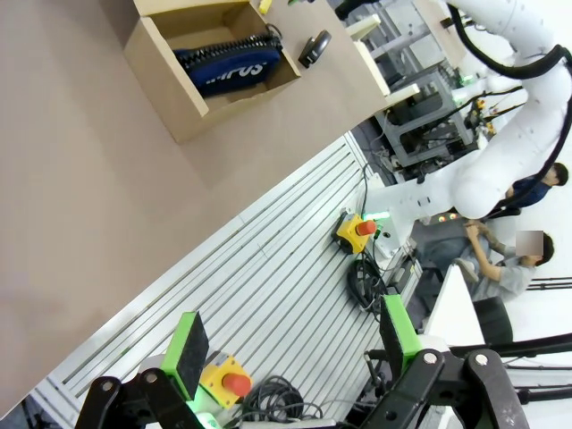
Operator: i need the depth for the box at (x=162, y=75)
Robot: About 39.4 cm.
Operator: What's the depth to the pouch at (x=224, y=65)?
Robot: Looks like 43.2 cm.
Operator: Pixel (x=296, y=329) nearer to the lens than pixel (x=485, y=80)?
Robot: yes
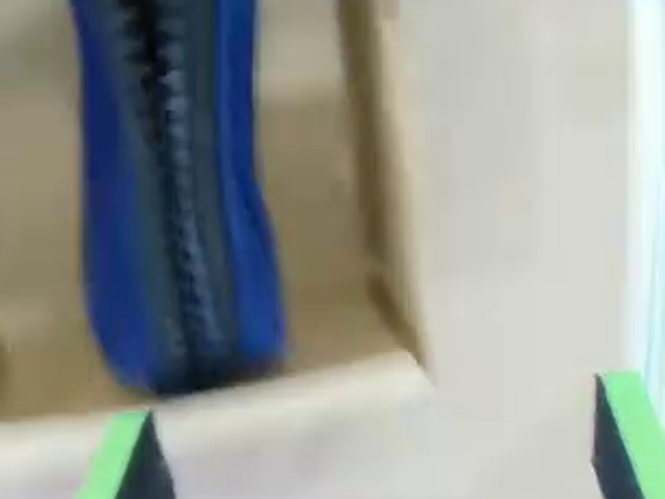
Operator: i need the depth for pixel (x=536, y=437)
Robot: About 42.5 cm.
Operator: What's the depth to the pouch at (x=167, y=93)?
Robot: Looks like 21.7 cm.
Operator: Pixel (x=458, y=35) nearer to the lens than pixel (x=201, y=245)?
Robot: no
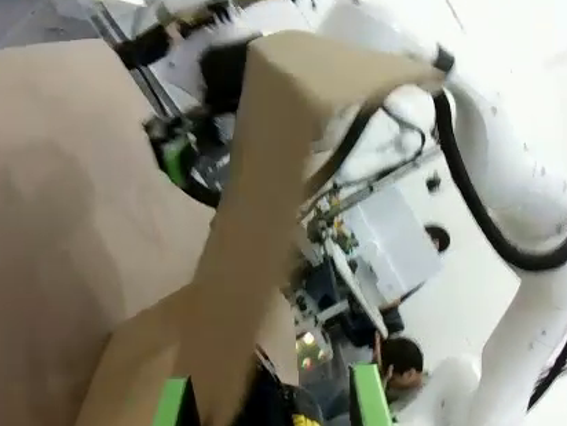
Operator: i need the depth for pixel (x=14, y=120)
Robot: About 38.9 cm.
Operator: What's the depth to pixel (x=33, y=214)?
Robot: Looks like 35.4 cm.
Operator: Pixel (x=453, y=425) nearer to the lens than pixel (x=52, y=288)?
Robot: no
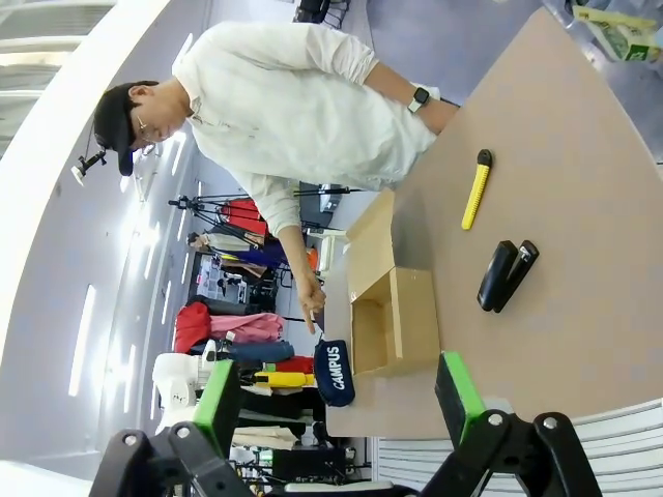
Operator: i need the depth for pixel (x=238, y=86)
Robot: About 77.2 cm.
Operator: What's the depth to pixel (x=369, y=323)?
Robot: Looks like 90.3 cm.
Operator: Pixel (x=523, y=149) nearer to the lens than pixel (x=285, y=397)?
Robot: yes
